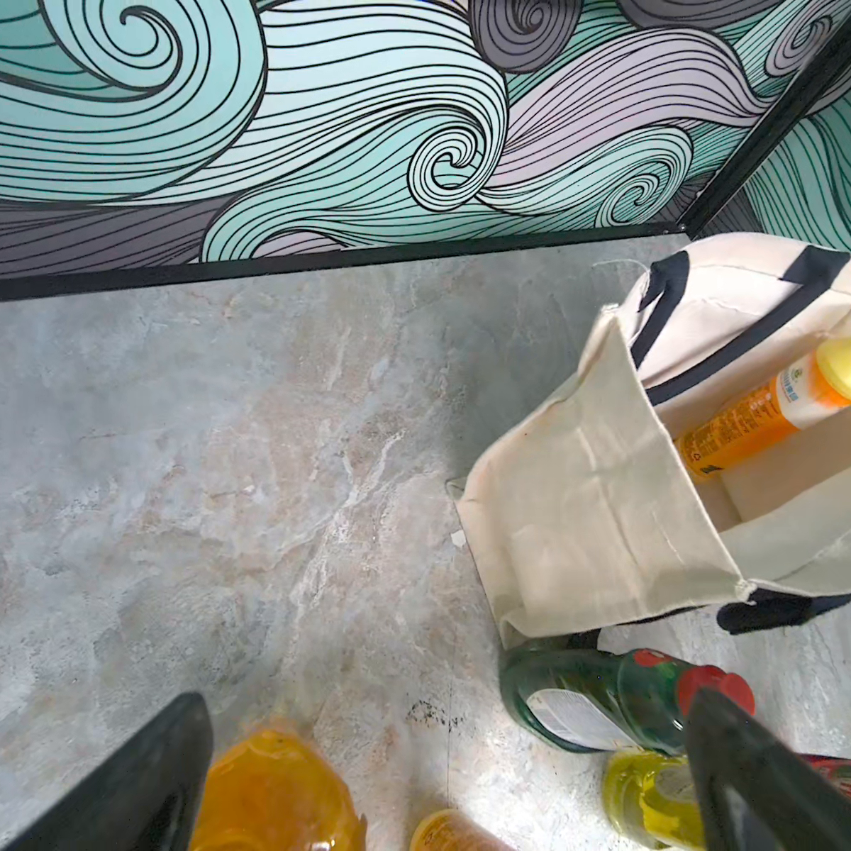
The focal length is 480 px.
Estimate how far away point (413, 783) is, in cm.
35.3
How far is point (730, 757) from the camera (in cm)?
8.0
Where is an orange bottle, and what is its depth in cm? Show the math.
Pixel: (836, 376)
Endpoints: (788, 366), (817, 422)
Span in pixels = sqrt((817 - 788)^2 + (422 - 366)^2) = 63 px
True span ≈ 5.3 cm
Distance from the camera = focal length * true span / span in pixels = 480 * 5.3 / 63 = 40.4 cm
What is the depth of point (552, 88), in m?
0.51
